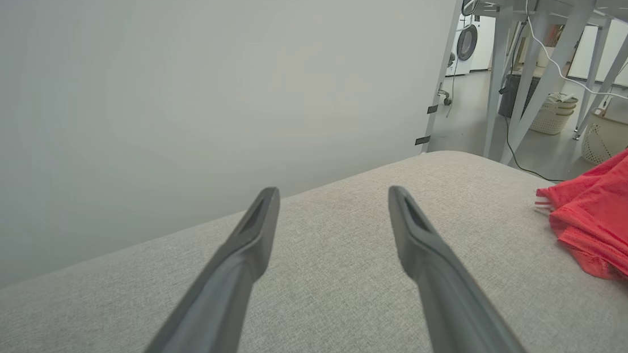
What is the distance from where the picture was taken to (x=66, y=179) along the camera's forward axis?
41.1 centimetres

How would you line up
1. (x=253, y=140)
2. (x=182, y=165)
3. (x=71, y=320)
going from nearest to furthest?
(x=71, y=320)
(x=182, y=165)
(x=253, y=140)

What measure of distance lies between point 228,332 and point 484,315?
0.058 meters

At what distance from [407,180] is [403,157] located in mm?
396

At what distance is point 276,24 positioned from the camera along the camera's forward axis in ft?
1.557

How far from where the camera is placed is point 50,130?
0.376m

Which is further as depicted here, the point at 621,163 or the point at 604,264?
the point at 621,163

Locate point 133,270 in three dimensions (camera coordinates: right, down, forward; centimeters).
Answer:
(-17.5, 9.1, 26.7)

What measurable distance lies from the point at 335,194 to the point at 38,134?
0.419 metres

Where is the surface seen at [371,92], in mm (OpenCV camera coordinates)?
(136, -200, 648)

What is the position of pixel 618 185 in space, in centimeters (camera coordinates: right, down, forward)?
(35.6, 1.1, 29.6)

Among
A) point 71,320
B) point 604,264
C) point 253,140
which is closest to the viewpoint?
point 71,320

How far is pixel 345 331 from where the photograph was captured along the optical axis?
0.679 ft

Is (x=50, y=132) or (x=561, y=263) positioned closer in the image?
(x=561, y=263)

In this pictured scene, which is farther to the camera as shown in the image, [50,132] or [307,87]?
[307,87]

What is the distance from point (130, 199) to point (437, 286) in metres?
0.534

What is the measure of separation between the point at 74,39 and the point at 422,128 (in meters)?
0.784

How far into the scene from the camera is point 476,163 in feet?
1.733

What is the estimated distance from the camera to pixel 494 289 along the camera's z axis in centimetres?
24.5

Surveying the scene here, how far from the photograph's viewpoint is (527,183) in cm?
45.1

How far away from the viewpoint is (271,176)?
600 millimetres

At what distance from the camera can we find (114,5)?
0.360m

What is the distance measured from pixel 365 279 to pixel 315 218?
0.114 metres
